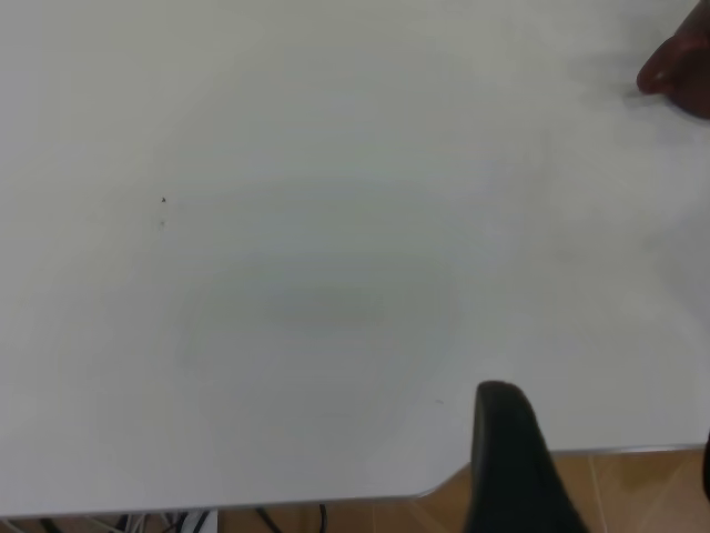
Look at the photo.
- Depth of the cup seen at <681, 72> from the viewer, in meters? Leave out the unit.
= 0.560
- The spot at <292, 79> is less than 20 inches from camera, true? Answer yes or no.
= no
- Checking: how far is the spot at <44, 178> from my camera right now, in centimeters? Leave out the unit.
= 54.9
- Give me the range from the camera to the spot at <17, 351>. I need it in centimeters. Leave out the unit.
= 48.6
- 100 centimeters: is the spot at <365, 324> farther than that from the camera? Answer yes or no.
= no
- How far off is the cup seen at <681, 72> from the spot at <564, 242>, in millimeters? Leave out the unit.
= 175
